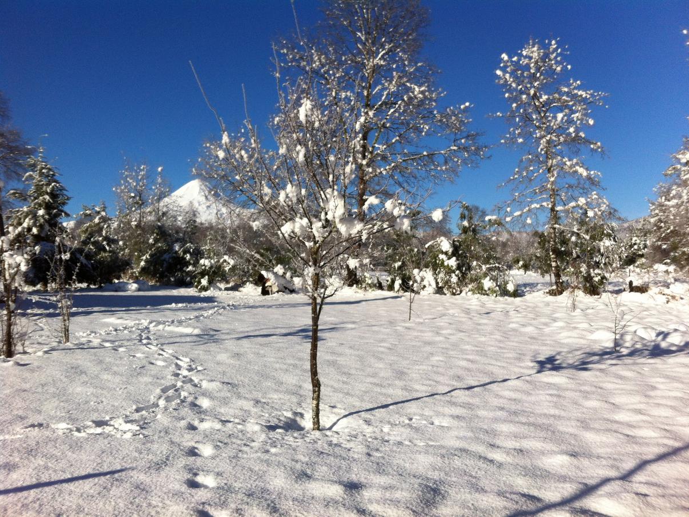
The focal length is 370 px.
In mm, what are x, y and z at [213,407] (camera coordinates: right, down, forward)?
(-1100, 1249, 3063)

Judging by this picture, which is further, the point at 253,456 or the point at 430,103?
the point at 430,103

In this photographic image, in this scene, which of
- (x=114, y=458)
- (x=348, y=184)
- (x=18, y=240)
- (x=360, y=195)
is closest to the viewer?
(x=114, y=458)

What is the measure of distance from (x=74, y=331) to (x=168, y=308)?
319 centimetres

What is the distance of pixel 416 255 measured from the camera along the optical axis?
12.1 metres

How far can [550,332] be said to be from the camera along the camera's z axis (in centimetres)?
626

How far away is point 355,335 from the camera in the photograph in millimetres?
6223

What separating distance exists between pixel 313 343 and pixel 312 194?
123cm

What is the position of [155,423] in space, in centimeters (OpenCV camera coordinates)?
(-139, 121, 268)

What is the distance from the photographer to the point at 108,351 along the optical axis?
4607 mm

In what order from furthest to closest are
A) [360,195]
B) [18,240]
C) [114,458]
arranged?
[360,195]
[18,240]
[114,458]

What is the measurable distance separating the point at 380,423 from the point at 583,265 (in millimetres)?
9731

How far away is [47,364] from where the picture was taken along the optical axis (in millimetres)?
3969

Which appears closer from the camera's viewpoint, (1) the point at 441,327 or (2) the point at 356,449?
(2) the point at 356,449

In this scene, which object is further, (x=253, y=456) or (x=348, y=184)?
(x=348, y=184)

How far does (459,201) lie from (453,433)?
66.9 inches

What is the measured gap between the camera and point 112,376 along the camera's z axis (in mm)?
3666

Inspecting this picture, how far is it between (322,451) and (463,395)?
1753 mm

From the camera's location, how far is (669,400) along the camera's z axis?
10.6ft

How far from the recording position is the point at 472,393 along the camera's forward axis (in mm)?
3570

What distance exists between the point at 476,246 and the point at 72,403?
10.5 metres

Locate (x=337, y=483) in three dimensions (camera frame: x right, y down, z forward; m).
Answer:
(-0.04, 1.19, 1.93)

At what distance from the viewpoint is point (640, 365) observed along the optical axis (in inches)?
173
